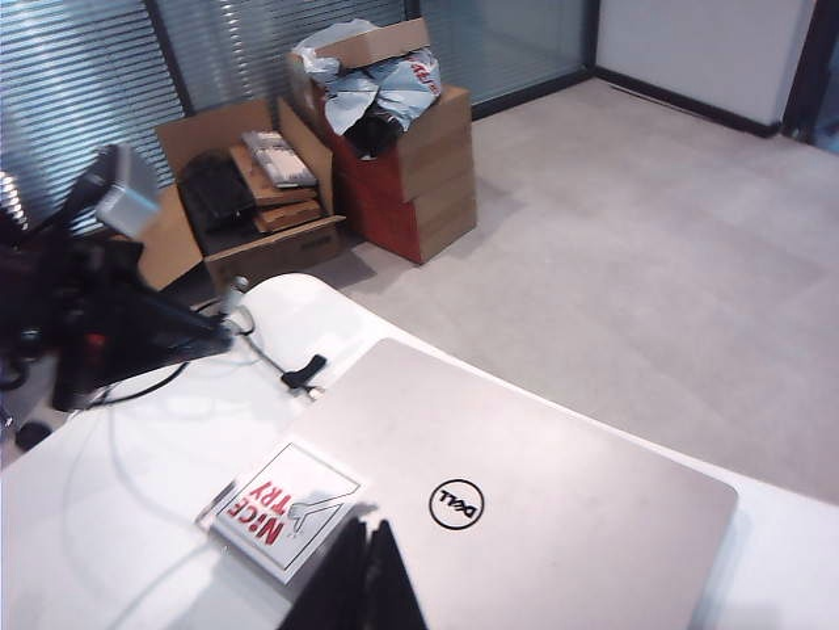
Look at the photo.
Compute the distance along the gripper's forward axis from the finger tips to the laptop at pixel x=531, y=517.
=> 21.9cm forward.
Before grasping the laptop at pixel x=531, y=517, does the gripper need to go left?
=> No.
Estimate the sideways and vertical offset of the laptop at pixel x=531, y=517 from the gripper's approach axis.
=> 7.7cm right, then 25.7cm down.
